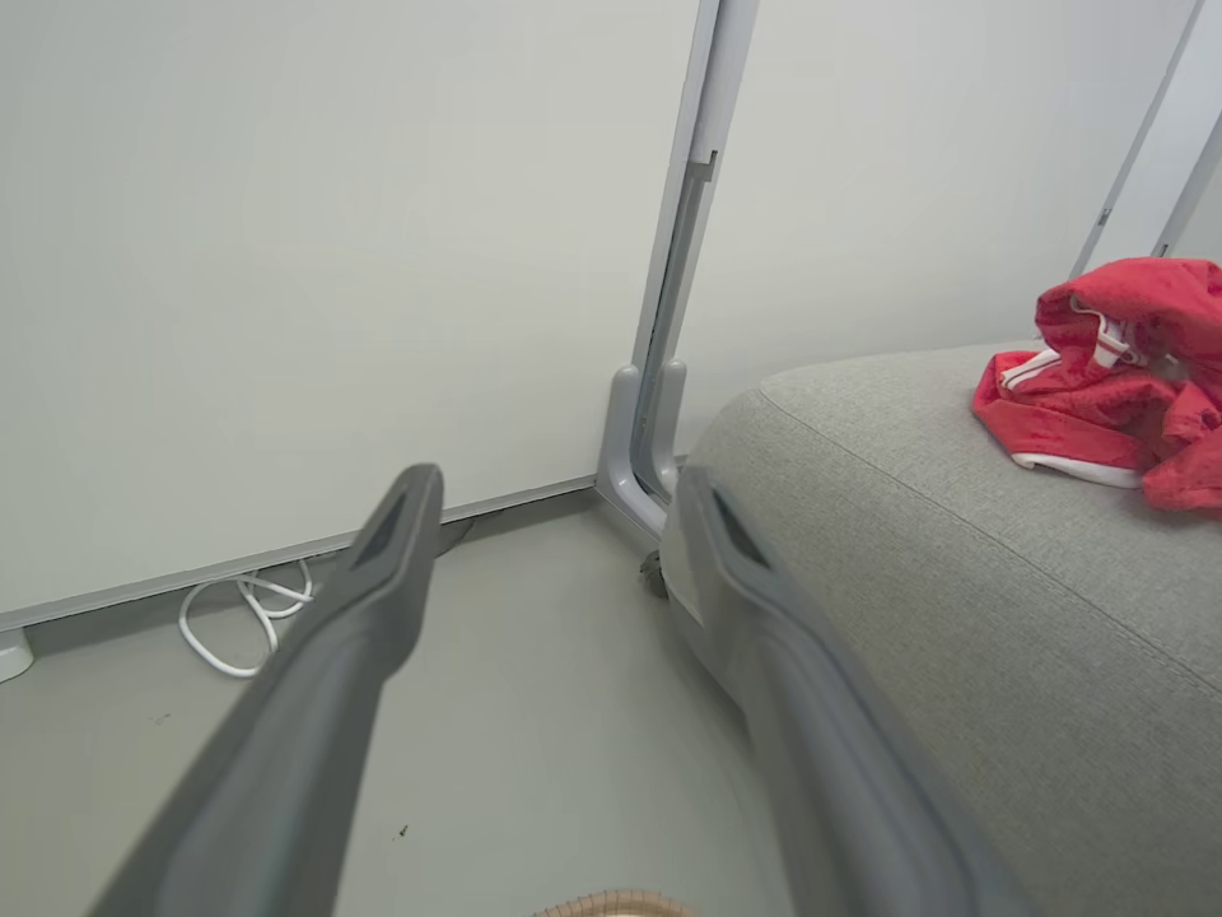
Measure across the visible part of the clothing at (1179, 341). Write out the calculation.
Real span ≈ 15.3 cm
Endpoints: (1133, 489), (1205, 262)
Span in the image = √((1205 - 1133)² + (489 - 262)²) = 238 px
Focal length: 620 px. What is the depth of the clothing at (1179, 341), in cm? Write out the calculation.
Depth = focal length × real span / span in the image = 620 × 15.3 / 238 = 39.9 cm
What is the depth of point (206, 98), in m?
0.44
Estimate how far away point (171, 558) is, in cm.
59.6
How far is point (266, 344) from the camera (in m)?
0.55
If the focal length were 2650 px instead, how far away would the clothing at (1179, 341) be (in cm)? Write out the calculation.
Depth = focal length × real span / span in the image = 2650 × 15.3 / 238 = 170.4 cm
